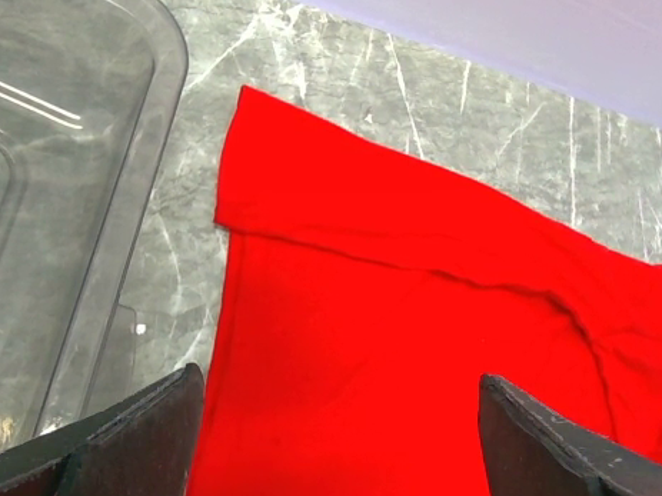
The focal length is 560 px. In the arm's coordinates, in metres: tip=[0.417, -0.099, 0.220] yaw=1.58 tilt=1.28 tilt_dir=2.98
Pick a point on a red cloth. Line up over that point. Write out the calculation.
Red cloth: pixel (389, 279)
Where the gripper would land: (170, 455)
Offset right in the picture ≈ 0.141 m
Offset up in the picture ≈ 0.139 m
Picture right, in the arm's axes = (cos(yaw), sin(yaw)) = (cos(1.58), sin(1.58)) = (-0.009, 1.000)
Picture up, in the arm's axes = (-sin(yaw), cos(yaw)) = (-1.000, -0.009)
Move = offset right · picture right + offset up · picture up = 0.141 · (-0.009, 1.000) + 0.139 · (-1.000, -0.009) = (-0.140, 0.140) m
New position = tip + move = (0.417, -0.099) + (-0.140, 0.140) = (0.277, 0.041) m
Length of the move = √((-0.140)² + 0.140²) = 0.198 m
Lined up before the move (within 0.02 m)? 0.198 ≥ 0.02, so no
